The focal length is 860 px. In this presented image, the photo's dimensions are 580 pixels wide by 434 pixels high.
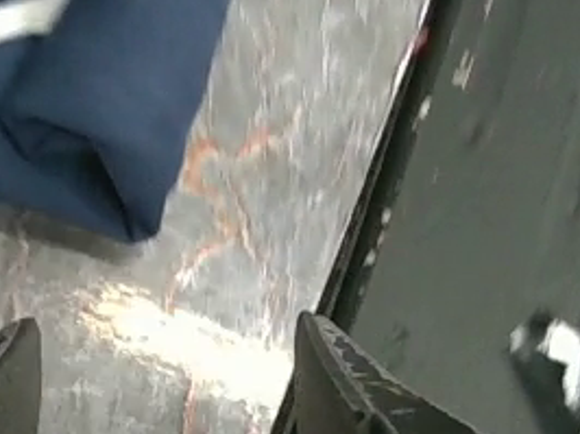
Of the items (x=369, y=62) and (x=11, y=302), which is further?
(x=369, y=62)

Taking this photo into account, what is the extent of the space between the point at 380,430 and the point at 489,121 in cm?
14.9

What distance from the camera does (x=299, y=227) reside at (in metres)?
0.206

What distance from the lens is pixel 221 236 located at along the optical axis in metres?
0.199

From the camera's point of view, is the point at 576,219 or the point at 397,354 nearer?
the point at 397,354

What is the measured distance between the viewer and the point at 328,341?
5.17 inches

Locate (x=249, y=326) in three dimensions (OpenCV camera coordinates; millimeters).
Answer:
(-9, 25, 195)

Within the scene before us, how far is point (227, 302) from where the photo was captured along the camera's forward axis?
19.5cm

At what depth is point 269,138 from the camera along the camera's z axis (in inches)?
8.32

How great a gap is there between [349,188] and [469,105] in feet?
0.140

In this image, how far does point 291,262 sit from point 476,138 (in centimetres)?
6.2

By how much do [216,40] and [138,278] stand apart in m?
0.058

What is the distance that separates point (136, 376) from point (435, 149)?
9.6 centimetres

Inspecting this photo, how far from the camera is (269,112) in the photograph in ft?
0.701

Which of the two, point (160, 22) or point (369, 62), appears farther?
point (369, 62)

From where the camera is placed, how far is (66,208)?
6.99 inches

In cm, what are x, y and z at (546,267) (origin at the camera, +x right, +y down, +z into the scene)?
(6.3, 1.3, 22.2)

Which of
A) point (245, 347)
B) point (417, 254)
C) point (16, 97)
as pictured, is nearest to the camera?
point (16, 97)

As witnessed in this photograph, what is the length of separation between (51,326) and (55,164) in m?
0.035

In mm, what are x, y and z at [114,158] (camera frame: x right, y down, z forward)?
(-35, -12, 167)

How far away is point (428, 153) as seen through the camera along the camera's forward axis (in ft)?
0.732

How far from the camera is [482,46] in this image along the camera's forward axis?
23.9cm

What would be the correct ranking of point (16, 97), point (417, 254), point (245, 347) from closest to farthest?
point (16, 97) → point (245, 347) → point (417, 254)
